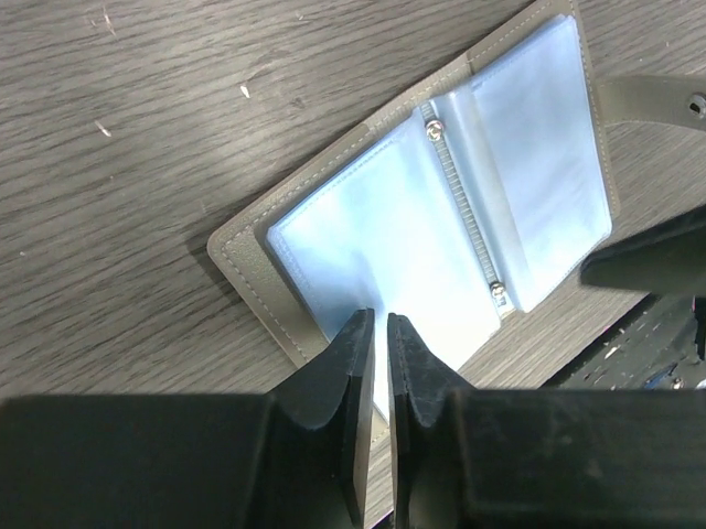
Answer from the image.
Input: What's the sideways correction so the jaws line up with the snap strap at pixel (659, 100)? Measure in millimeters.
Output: 108 mm right
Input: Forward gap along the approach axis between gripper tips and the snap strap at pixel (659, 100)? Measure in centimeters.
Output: Approximately 8.4 cm
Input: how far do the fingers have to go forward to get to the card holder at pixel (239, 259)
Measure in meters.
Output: Approximately 0.005 m
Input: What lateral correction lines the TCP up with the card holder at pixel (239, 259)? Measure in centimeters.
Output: 3.8 cm left
